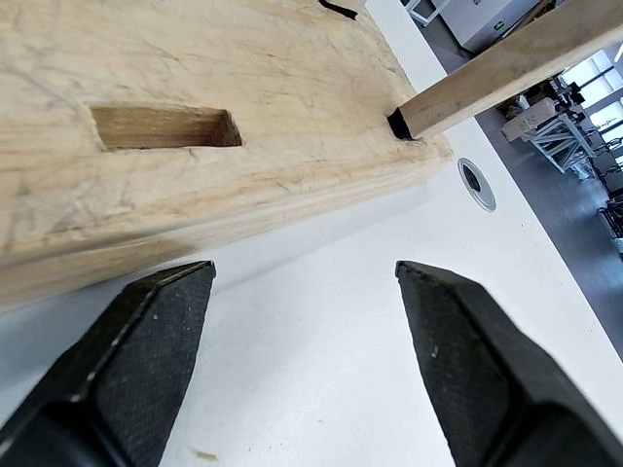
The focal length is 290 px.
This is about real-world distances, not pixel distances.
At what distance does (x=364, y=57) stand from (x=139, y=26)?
0.437 ft

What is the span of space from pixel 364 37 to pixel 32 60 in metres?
0.188

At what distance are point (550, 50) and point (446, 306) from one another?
124 millimetres

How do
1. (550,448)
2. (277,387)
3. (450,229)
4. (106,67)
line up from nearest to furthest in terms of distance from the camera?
(550,448) → (106,67) → (277,387) → (450,229)

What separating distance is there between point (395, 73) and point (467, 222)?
0.411 ft

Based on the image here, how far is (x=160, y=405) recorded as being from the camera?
68mm

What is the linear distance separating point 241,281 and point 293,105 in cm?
7.1

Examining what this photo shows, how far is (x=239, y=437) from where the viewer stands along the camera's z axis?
0.291 ft

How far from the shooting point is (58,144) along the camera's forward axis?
0.211 ft

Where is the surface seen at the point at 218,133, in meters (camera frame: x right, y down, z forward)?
(-0.030, -0.040, 0.101)

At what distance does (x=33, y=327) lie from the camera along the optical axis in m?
0.072

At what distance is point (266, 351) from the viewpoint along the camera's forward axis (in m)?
0.104

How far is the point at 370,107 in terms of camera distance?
15.6 cm

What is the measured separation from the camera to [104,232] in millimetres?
63

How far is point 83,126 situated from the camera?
0.224ft

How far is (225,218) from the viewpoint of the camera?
0.087 meters

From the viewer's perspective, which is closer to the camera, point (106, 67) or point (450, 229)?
point (106, 67)

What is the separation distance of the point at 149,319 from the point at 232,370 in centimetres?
4.0

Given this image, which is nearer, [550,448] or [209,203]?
[550,448]

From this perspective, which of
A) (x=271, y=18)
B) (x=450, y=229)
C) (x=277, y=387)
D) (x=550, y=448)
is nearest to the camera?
(x=550, y=448)

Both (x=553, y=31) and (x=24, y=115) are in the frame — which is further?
(x=553, y=31)

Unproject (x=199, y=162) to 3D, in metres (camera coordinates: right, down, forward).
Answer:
(-0.030, -0.024, 0.081)

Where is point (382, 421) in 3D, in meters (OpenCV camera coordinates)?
(0.030, 0.068, 0.118)
